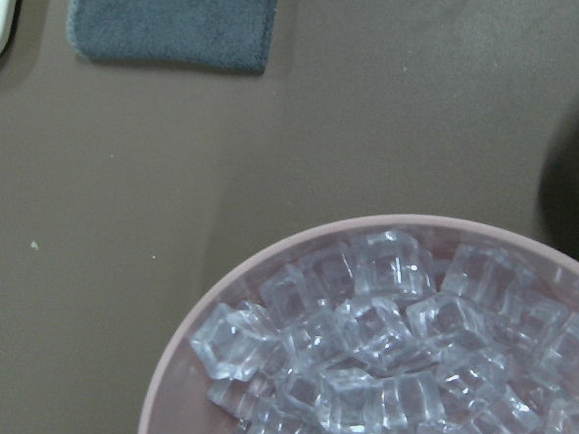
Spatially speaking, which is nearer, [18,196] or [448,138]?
[448,138]

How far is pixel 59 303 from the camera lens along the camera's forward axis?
0.948 feet

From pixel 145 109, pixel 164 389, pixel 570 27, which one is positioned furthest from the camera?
pixel 145 109

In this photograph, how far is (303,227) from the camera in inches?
10.23

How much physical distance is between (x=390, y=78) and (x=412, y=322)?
0.137m

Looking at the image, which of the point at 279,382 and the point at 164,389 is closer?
the point at 164,389

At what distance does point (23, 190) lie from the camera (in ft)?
0.964

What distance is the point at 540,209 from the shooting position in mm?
237

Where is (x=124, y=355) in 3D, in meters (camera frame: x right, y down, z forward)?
(-0.102, 0.086, 0.280)

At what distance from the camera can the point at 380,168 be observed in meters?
0.252

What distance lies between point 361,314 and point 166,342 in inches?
5.61

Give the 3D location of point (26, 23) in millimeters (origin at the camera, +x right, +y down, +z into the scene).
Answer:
(-172, -127, 293)

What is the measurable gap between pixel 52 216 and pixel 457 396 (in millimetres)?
255

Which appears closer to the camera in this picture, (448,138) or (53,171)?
(448,138)

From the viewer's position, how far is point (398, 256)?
0.179 meters

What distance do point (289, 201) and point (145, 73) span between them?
0.393 ft

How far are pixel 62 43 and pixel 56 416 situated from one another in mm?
240

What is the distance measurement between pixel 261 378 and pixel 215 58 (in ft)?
0.576

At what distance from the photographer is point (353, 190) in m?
0.255

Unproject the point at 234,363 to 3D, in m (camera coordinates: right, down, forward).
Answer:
(-0.023, 0.061, 0.187)

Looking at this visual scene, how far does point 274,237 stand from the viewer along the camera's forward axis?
0.263 m

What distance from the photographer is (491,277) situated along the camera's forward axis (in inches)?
6.81

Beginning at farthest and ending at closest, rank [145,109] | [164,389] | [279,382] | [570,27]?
[145,109] > [570,27] > [279,382] > [164,389]
